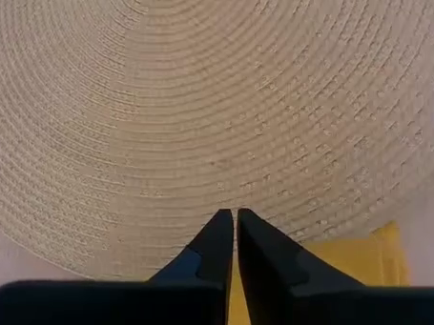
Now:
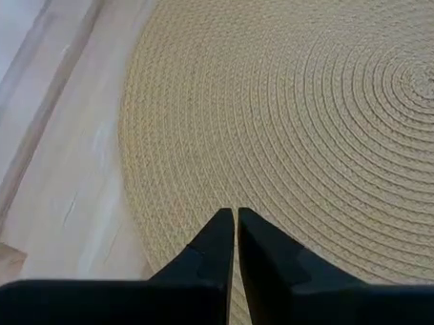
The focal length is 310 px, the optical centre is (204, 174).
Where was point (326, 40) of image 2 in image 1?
out of view
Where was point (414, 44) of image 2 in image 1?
out of view
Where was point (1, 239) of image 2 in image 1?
out of view
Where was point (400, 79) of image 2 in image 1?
out of view
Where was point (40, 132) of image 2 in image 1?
out of view
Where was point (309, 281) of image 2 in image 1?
on the gripper
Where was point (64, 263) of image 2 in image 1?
out of view
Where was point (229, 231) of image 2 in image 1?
on the gripper
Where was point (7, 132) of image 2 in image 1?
out of view
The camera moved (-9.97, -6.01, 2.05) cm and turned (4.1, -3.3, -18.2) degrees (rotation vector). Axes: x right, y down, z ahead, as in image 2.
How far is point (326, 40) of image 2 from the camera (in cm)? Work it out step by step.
In image 1: out of view, so can't triangulate
Estimated depth ≈ 19.8 cm
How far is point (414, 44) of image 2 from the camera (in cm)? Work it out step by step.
In image 1: out of view, so can't triangulate
Estimated depth ≈ 18.6 cm
